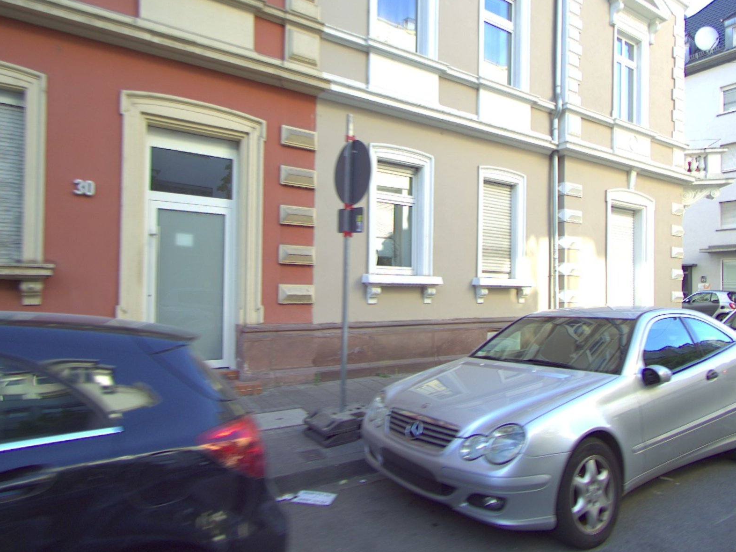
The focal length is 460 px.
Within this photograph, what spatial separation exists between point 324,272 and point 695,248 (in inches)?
927

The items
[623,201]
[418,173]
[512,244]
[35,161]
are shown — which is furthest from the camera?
[623,201]

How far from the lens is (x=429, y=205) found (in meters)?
7.93

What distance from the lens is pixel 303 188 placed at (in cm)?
663

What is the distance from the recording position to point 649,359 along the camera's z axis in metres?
3.44

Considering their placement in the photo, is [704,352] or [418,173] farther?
[418,173]

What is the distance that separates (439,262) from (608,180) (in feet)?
17.2

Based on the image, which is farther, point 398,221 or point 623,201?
point 623,201

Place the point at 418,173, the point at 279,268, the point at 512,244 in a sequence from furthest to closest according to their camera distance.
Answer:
the point at 512,244, the point at 418,173, the point at 279,268

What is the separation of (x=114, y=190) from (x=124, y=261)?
801mm

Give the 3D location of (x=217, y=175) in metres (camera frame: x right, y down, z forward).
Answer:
(-2.76, -1.78, 8.31)

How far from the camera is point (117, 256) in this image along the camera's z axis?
17.2 feet

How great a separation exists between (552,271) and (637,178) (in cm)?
375

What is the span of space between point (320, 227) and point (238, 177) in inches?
52.8

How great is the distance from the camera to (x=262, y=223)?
628 centimetres

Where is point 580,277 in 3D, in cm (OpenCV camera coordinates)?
(453, 3, 1009)

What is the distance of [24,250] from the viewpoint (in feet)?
15.6

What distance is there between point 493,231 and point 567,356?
15.1 feet

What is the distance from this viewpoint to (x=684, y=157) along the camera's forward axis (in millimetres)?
12793

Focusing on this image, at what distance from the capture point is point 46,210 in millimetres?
4847

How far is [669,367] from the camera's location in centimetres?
371

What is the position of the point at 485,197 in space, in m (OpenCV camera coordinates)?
(2.25, -1.46, 9.00)

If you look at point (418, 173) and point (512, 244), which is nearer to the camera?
point (418, 173)
